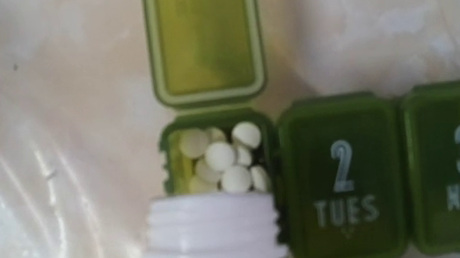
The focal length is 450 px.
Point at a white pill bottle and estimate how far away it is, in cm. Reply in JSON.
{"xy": [213, 253], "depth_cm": 7.6}
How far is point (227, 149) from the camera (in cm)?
11.3
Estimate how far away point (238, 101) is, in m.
0.112
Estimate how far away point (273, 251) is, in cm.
7.9
